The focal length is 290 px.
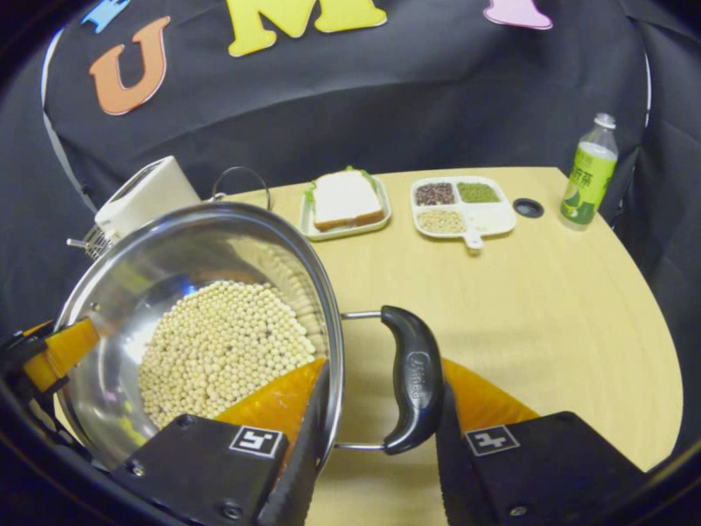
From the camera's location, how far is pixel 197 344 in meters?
0.20

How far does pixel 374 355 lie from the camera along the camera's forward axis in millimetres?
293

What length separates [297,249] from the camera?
0.16 m

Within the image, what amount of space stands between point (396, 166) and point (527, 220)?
0.36 m

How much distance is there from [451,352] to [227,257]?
24.8 centimetres

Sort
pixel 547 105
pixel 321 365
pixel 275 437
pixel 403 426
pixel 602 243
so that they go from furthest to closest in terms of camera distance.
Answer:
pixel 547 105
pixel 602 243
pixel 321 365
pixel 403 426
pixel 275 437

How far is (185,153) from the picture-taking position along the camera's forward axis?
0.56m

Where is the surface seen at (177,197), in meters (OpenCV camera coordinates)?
(-0.375, -0.153, 0.503)

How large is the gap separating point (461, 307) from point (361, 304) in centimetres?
12.3

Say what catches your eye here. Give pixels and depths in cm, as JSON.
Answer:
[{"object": "wooden table", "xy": [553, 316], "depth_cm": 26.5}, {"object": "sandwich plate", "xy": [345, 202], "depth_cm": 43.1}, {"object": "pot", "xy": [195, 233], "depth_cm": 21.5}, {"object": "green bottle", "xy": [589, 172], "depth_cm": 25.6}]

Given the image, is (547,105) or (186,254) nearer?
(186,254)

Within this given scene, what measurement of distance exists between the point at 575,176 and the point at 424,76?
387 mm

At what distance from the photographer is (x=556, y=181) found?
0.43m

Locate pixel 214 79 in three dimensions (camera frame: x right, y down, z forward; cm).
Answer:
(-32.7, -46.8, 45.2)

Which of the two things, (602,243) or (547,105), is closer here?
(602,243)

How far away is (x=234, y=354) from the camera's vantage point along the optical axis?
0.20 metres

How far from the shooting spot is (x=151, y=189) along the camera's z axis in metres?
0.42

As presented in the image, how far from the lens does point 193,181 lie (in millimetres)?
615
